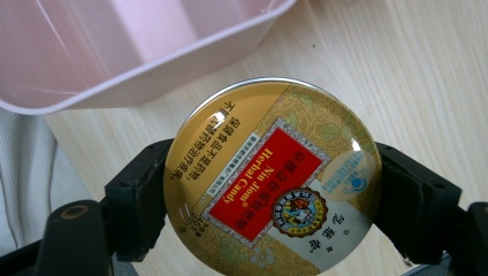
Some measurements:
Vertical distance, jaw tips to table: 14 cm.
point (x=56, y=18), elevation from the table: 0 cm.
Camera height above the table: 25 cm.
